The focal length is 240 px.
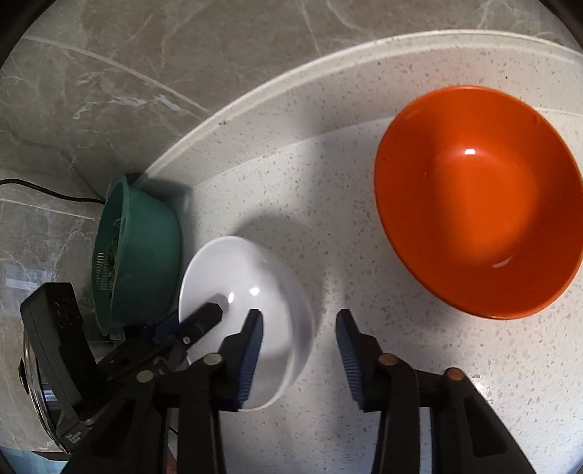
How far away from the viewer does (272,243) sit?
0.186m

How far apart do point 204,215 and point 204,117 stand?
0.110 metres

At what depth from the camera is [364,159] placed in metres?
0.155

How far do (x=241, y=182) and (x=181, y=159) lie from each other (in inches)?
2.75

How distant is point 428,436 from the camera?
0.088 m

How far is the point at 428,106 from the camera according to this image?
91 millimetres

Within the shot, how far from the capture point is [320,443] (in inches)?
4.95

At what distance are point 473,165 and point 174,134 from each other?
243 mm

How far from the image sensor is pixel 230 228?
0.219 meters

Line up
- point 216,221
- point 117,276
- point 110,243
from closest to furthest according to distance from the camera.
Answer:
point 117,276, point 216,221, point 110,243

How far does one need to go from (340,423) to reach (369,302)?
0.301 feet

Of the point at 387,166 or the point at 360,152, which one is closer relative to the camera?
the point at 387,166

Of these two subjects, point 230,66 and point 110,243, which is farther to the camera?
point 110,243

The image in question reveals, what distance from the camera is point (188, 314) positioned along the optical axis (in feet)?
0.527

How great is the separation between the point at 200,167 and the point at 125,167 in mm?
112

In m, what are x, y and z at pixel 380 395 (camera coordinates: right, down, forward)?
(0.029, 0.052, 0.060)

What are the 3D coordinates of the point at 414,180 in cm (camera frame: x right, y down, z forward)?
(6.6, -3.2, 11.1)

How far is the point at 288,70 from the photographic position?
0.428 feet

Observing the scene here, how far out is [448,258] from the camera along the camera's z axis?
10.4 cm

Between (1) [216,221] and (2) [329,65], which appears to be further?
(1) [216,221]

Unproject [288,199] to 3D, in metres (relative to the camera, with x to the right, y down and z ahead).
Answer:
(-0.002, -0.030, 0.185)

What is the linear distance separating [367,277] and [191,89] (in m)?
0.185

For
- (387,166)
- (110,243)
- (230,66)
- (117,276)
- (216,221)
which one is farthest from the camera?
(110,243)
